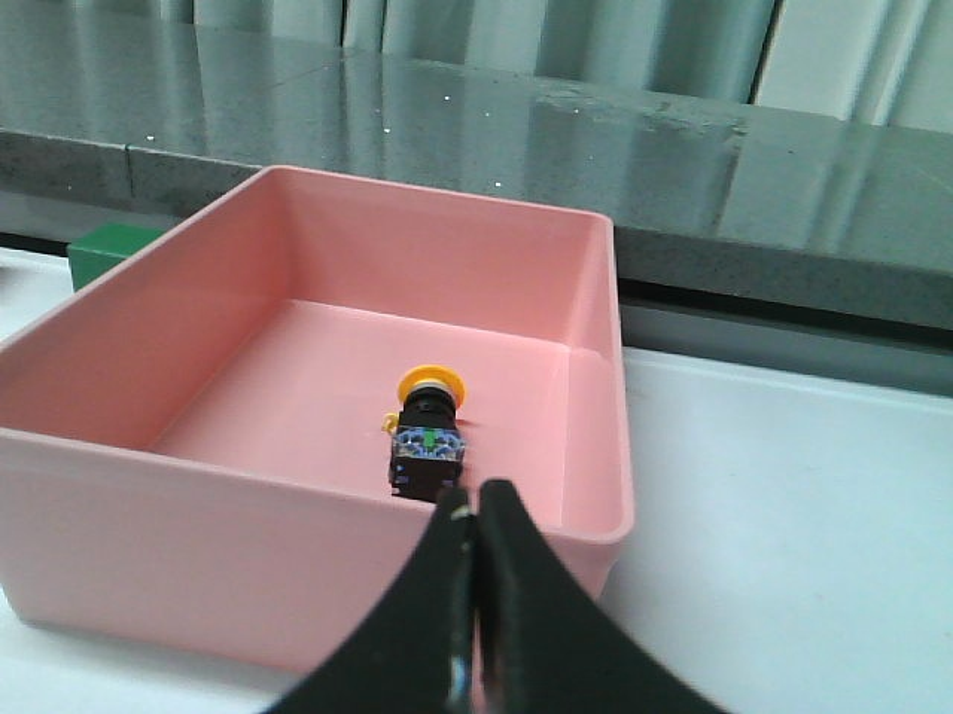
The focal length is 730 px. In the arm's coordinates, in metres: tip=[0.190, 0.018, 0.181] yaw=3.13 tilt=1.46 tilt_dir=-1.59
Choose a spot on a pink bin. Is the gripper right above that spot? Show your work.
Pink bin: at (197, 502)
Going straight down, the gripper lands: below the picture
Error right in the picture ≈ -0.082 m
Error up in the picture ≈ 0.097 m
Picture right, in the arm's axes = (cos(yaw), sin(yaw)) = (cos(3.13), sin(3.13)) = (-1.000, 0.012)
Picture up, in the arm's axes = (-sin(yaw), cos(yaw)) = (-0.012, -1.000)
Move = error right × picture right + error up × picture up = -0.082 × (-1.000, 0.012) + 0.097 × (-0.012, -1.000) = (0.081, -0.098) m
New position = tip + move = (0.190, 0.018) + (0.081, -0.098) = (0.271, -0.080) m
Distance to move = √(0.081² + (-0.098)²) = 0.127 m
Lined up (within 0.02 m)? 0.127 ≥ 0.02, so no
